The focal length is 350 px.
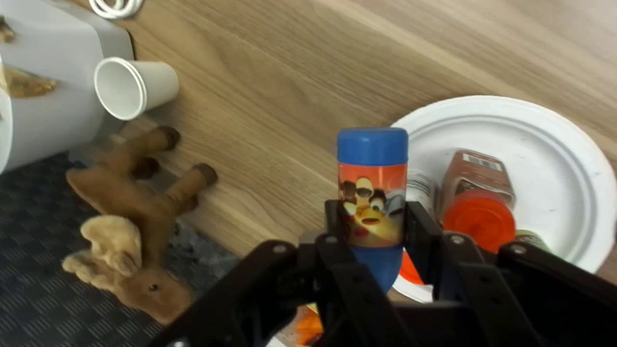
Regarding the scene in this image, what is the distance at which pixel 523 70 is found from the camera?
0.932 ft

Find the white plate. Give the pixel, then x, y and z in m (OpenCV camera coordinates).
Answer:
[554,164], at (0.204, -0.009, 0.295)

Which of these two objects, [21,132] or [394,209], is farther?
[21,132]

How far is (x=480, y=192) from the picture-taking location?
0.240 metres

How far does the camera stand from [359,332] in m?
0.076

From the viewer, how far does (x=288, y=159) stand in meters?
0.391

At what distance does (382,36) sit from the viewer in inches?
12.29

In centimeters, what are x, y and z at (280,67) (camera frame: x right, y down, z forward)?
(-3.0, -11.0, 35.7)

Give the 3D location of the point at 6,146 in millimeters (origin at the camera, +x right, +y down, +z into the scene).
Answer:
(-268, -26, 313)

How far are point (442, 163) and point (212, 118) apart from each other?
0.835 feet

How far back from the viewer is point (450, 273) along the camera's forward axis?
107 millimetres

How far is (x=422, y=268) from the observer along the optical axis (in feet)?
0.465

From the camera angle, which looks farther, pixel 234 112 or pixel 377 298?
pixel 234 112

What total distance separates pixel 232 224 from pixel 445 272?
0.372 metres

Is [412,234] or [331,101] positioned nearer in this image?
[412,234]

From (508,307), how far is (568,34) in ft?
0.884

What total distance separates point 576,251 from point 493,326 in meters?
0.297

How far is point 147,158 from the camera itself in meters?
0.455

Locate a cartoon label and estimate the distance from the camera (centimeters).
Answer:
[372, 193], 16.0 centimeters
